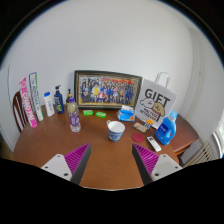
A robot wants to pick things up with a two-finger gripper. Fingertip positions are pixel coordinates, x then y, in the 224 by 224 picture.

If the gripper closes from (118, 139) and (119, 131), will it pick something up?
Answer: Yes

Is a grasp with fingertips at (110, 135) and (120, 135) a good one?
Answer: No

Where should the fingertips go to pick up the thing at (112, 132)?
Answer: [[106, 132], [122, 134]]

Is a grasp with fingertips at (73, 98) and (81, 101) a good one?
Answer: No

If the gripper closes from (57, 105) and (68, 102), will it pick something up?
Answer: No

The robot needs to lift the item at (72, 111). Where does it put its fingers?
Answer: [[66, 103], [76, 101]]

